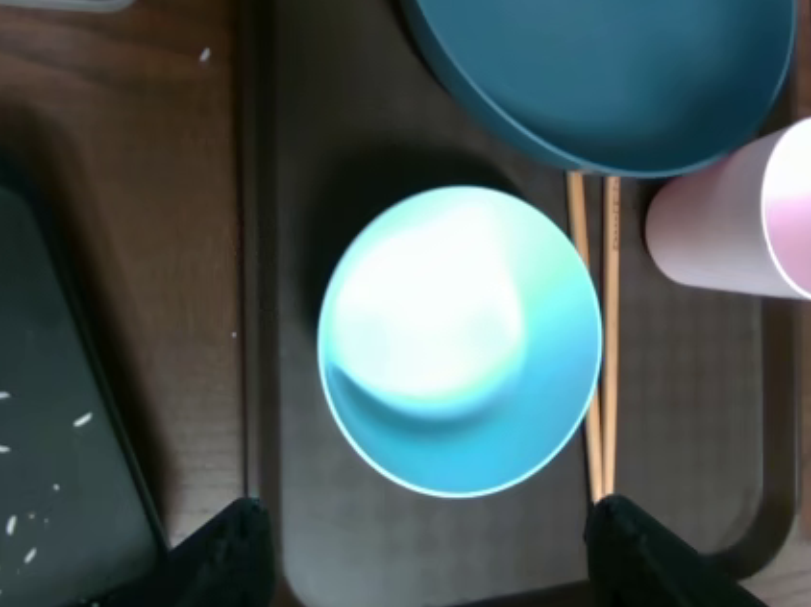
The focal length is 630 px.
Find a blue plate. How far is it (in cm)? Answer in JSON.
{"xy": [610, 60], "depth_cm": 31.3}
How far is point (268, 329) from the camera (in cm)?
26.1
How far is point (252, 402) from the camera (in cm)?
25.7
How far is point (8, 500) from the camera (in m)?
0.227
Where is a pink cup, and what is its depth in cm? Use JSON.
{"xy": [790, 214], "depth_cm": 29.9}
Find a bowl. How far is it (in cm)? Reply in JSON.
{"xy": [462, 310], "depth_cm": 28.8}
